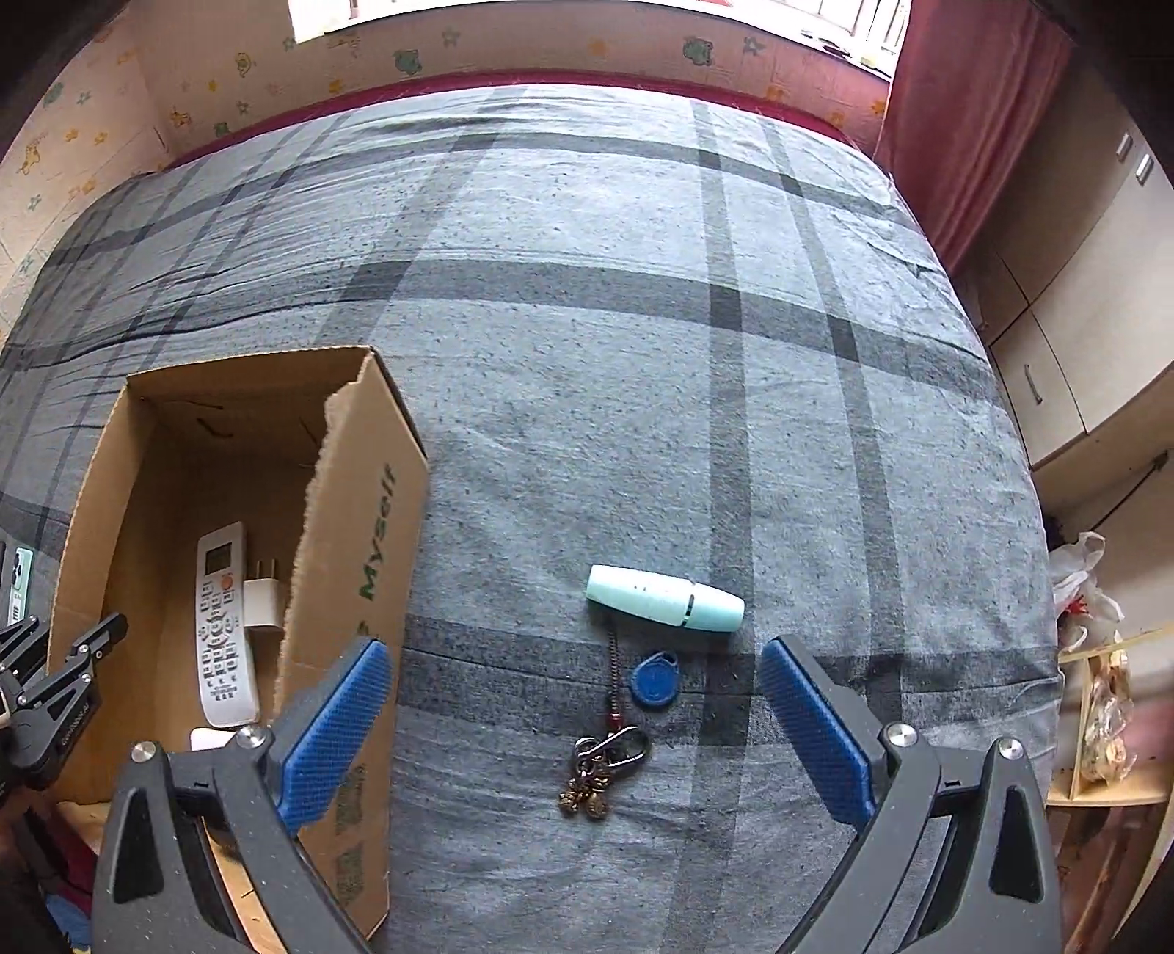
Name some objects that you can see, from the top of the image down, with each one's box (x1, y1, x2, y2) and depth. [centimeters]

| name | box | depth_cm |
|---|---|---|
| white remote control | [195, 522, 259, 728] | 19.6 |
| white power adapter | [242, 561, 288, 632] | 21.5 |
| metal keychain | [558, 618, 651, 820] | 21.3 |
| blue bottle cap | [630, 652, 680, 708] | 23.1 |

